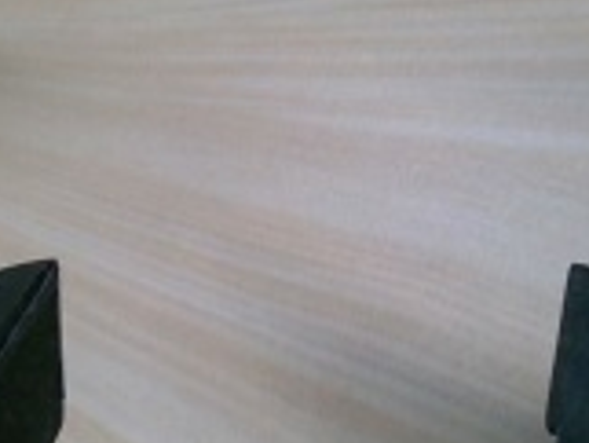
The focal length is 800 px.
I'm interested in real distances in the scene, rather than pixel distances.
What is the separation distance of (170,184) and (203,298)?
37 millimetres

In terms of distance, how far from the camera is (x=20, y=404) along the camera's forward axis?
0.079 metres

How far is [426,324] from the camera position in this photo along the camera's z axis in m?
0.141

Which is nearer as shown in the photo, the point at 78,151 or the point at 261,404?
the point at 261,404

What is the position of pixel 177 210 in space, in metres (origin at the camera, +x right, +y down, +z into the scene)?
(-0.028, -0.003, 0.189)

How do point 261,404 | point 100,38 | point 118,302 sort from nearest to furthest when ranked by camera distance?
point 261,404 < point 118,302 < point 100,38

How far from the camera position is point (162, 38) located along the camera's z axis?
225 millimetres

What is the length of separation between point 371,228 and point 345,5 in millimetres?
62

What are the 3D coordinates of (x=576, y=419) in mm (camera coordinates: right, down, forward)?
(32, 23, 94)

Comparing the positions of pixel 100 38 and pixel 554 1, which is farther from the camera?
pixel 100 38

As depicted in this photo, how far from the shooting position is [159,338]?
0.570 ft

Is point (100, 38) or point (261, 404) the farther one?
point (100, 38)

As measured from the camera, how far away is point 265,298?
163mm

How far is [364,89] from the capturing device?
0.575ft

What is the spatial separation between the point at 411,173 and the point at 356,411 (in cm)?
4.8

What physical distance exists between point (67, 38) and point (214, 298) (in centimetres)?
12.8

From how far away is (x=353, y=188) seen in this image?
0.164 m

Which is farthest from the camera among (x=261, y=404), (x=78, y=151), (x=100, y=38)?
(x=100, y=38)

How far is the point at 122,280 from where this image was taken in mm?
188

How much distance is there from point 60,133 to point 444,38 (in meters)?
0.119

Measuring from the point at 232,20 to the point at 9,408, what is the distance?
0.154 meters

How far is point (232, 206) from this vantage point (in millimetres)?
180

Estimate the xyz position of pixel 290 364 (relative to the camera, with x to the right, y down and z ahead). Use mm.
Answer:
(-1, 27, 152)
